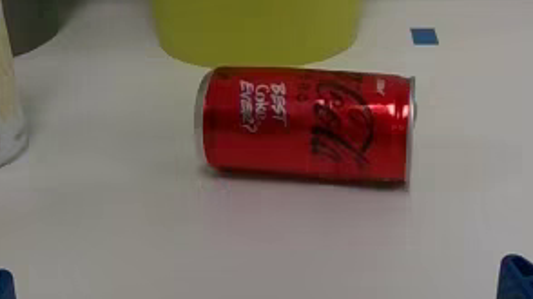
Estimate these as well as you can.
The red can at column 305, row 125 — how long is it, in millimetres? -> approximately 100 mm
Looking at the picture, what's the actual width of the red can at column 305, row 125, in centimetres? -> approximately 5.6 cm
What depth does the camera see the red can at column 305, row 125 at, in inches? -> approximately 13.2 in
